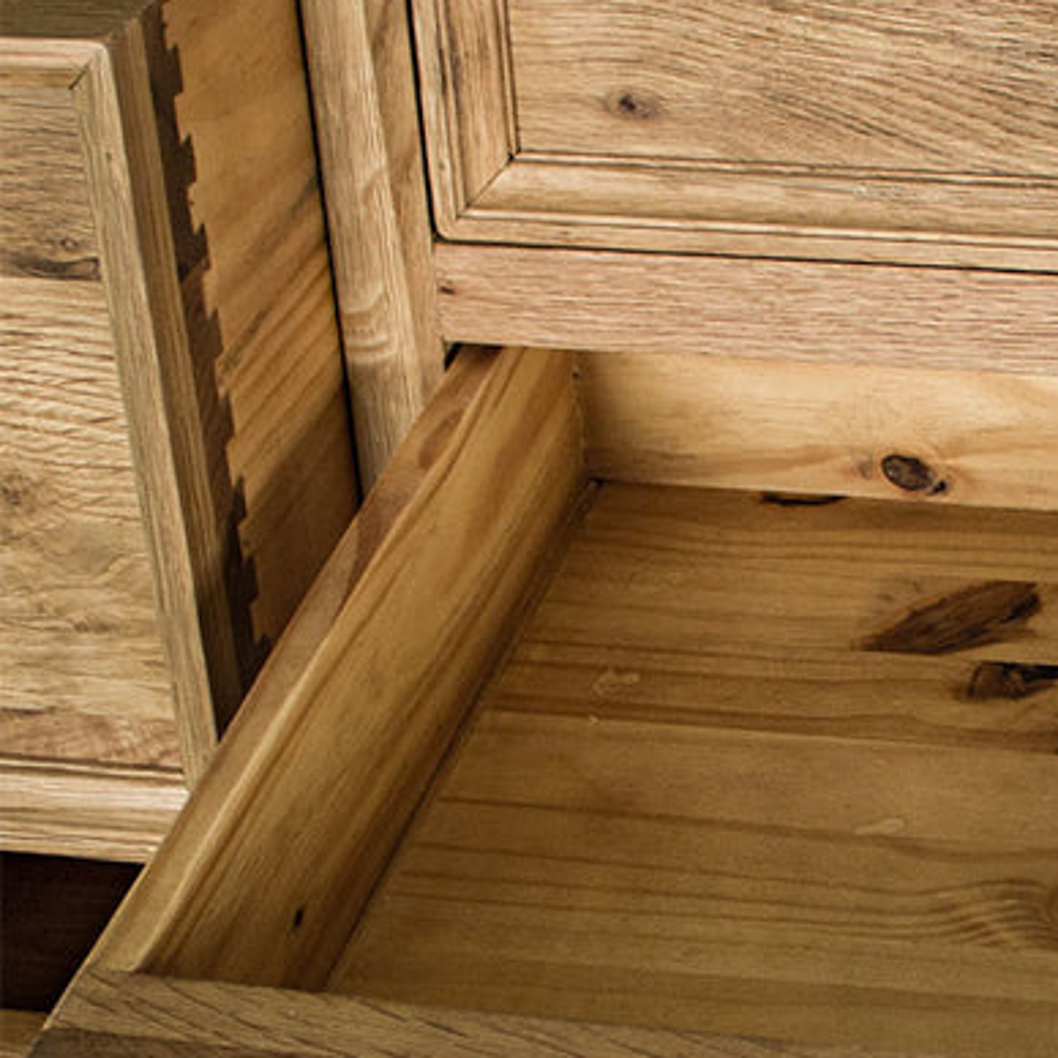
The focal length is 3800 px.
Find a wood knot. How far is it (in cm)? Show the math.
Position in the image: (958, 620)
Edges: (863, 647), (1040, 595)
Apparent size = sqrt((1040 - 863)^2 + (647 - 595)^2) = 184 px
Actual size ≈ 4.6 cm
Depth = focal length * actual size / apparent size = 3800 * 4.6 / 184 = 95.0 cm
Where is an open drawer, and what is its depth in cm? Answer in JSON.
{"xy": [1015, 1004], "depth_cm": 82.0}
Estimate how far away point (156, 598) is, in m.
0.901
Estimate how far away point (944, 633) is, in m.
0.946
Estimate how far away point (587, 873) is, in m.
0.859
